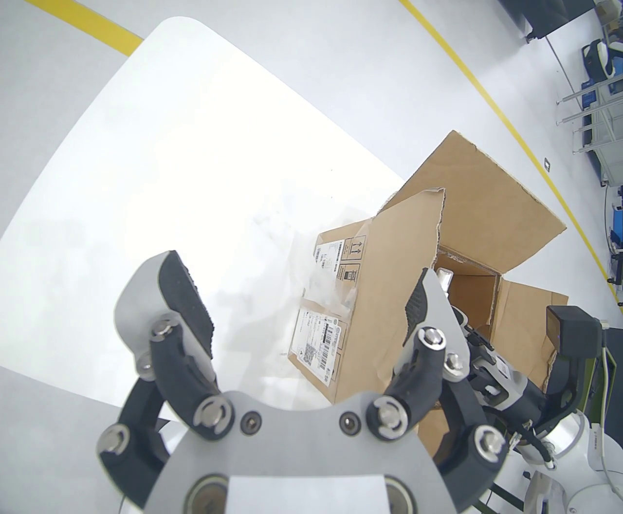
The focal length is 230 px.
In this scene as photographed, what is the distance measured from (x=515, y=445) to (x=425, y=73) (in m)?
1.957

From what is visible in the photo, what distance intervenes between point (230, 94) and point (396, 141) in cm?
123.1

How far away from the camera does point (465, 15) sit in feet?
5.453

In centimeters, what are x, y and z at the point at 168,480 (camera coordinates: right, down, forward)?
(-3.0, 4.9, 4.8)

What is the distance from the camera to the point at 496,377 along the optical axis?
0.784 feet

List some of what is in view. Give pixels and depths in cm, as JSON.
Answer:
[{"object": "box", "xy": [370, 302], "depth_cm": 24.7}]

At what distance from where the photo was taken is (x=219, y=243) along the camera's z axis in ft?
1.232

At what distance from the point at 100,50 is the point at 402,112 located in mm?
1483

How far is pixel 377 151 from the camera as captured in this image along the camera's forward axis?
1.281m

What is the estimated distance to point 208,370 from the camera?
0.079 metres

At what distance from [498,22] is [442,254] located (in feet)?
10.245

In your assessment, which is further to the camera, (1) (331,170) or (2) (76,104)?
(2) (76,104)

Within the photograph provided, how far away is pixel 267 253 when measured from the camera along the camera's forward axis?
40.6 cm

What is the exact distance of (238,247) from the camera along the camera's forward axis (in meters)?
0.387

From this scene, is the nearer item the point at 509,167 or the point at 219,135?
the point at 219,135

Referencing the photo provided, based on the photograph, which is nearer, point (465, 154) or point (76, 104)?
point (465, 154)

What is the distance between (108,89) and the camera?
1.031ft

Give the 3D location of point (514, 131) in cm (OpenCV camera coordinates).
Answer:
(183.0, -110.5, 188.1)
